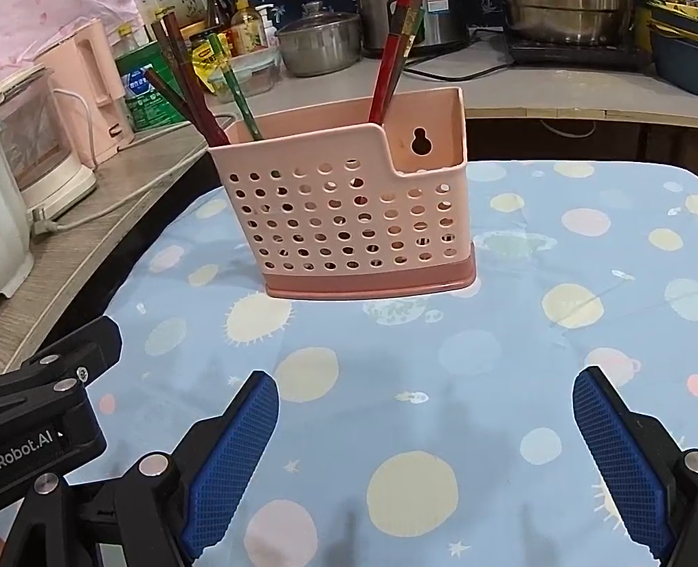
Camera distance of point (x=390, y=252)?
12.5 inches
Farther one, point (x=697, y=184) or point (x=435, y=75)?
point (x=435, y=75)
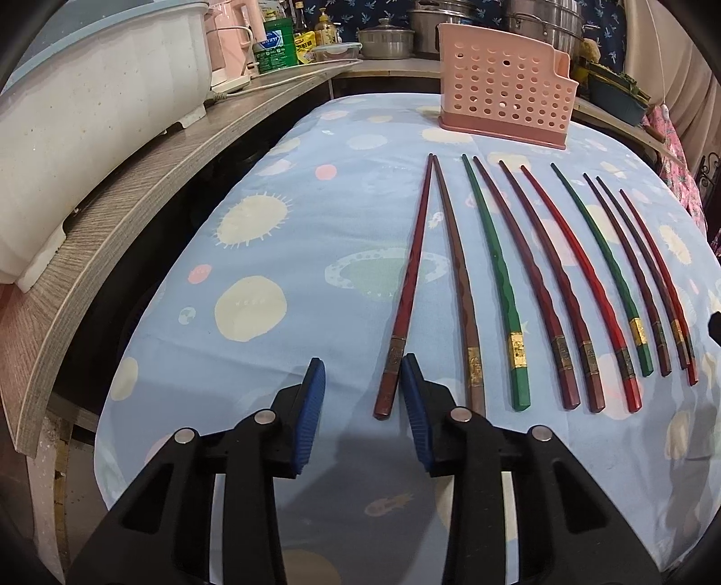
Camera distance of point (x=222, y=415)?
4.6 inches
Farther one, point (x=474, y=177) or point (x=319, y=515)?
point (x=474, y=177)
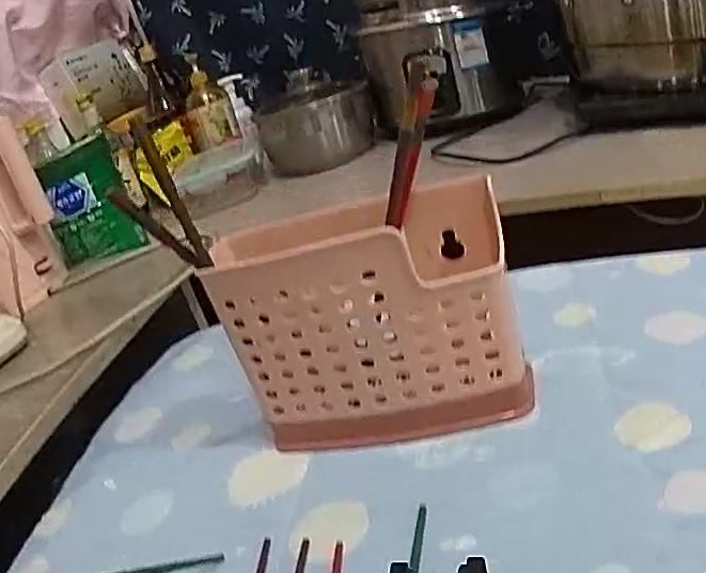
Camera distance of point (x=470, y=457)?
15.3 inches
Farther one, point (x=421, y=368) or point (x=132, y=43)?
point (x=132, y=43)
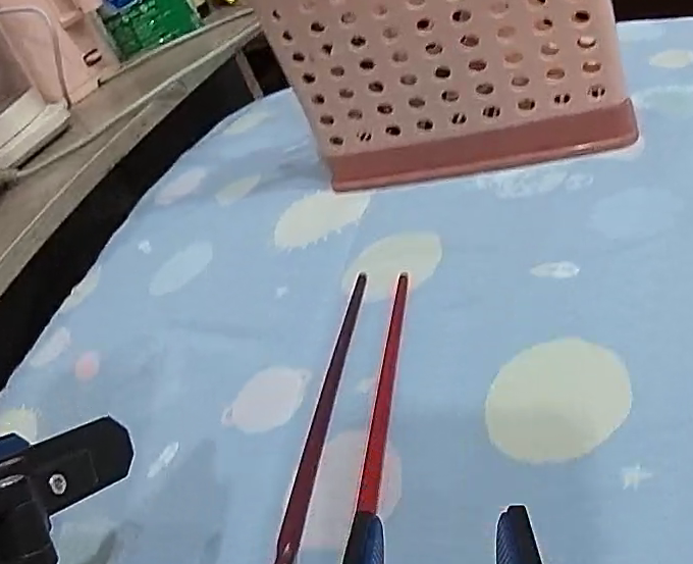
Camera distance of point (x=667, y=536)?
6.0 inches
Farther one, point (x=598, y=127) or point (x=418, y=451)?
point (x=598, y=127)
